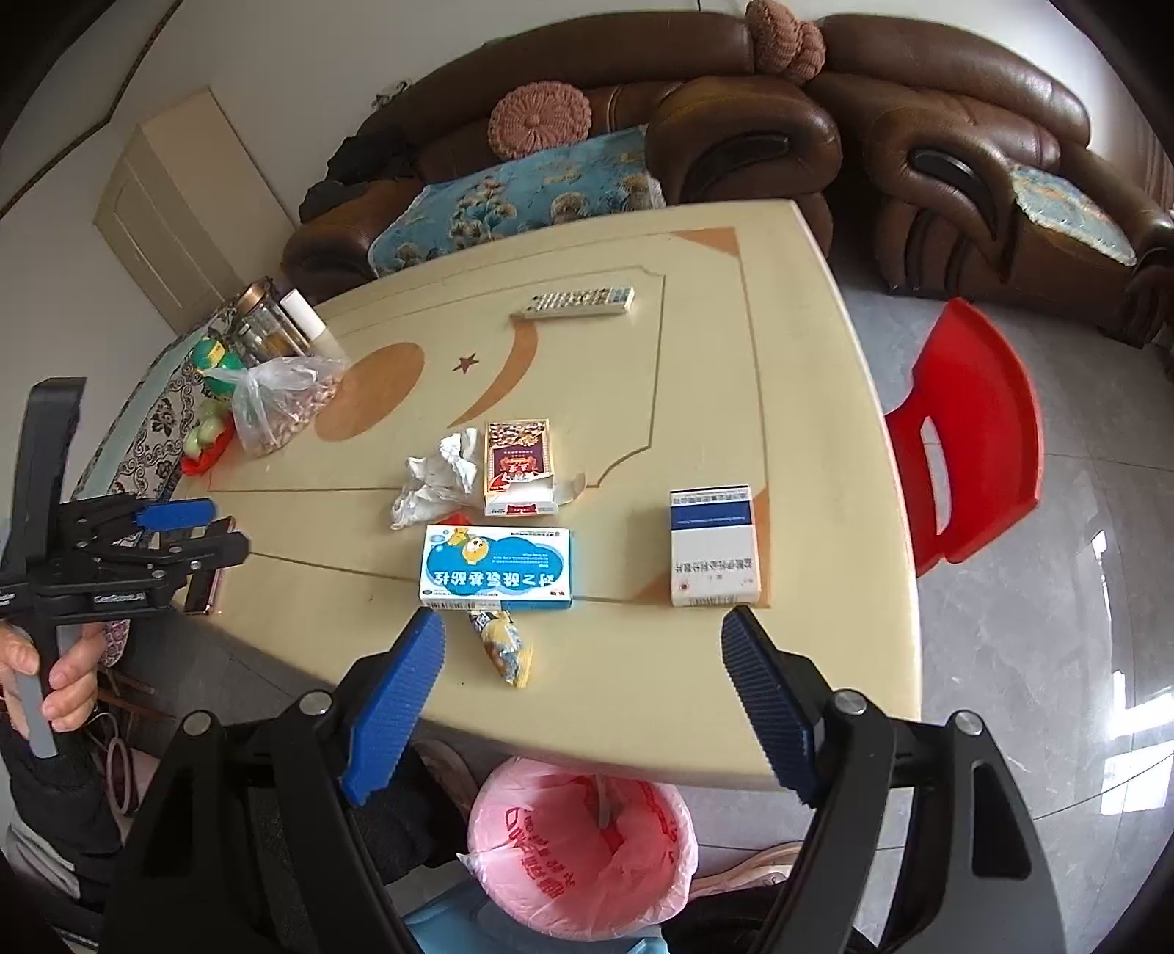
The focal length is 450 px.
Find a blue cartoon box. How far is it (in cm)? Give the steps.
Position in the image: (498, 569)
Endpoints: (420, 567), (571, 570)
Size in the image = √((571 - 420)² + (570 - 567)²) = 151 px
Real size ≈ 11.3 cm
Depth = focal length · real size / size in the image = 450 · 11.3 / 151 = 33.7 cm
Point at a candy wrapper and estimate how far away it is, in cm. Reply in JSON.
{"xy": [503, 646], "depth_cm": 30.0}
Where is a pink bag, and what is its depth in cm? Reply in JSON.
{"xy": [580, 845], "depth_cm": 53.3}
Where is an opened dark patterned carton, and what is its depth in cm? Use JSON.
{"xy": [518, 467], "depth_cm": 38.5}
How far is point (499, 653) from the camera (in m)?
0.297
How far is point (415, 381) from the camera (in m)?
0.570
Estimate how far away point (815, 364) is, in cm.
39.1
